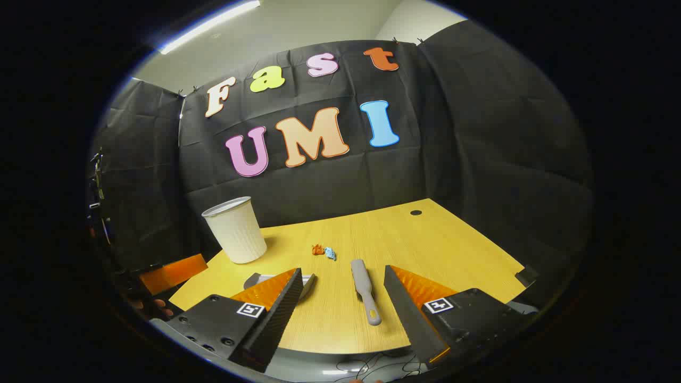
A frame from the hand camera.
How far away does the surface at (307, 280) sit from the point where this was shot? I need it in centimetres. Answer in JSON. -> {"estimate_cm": 45.3}
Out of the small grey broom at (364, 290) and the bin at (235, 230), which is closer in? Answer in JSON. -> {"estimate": "small grey broom"}
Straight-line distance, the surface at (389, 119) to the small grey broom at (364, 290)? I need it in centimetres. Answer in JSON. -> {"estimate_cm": 102.6}
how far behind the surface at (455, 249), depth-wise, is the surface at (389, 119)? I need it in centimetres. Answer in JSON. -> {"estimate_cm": 45.2}
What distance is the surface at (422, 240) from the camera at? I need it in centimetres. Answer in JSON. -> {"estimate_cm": 61.9}
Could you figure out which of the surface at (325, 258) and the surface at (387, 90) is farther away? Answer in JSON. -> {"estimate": "surface at (387, 90)"}
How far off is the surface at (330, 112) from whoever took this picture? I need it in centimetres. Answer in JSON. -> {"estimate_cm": 91.5}
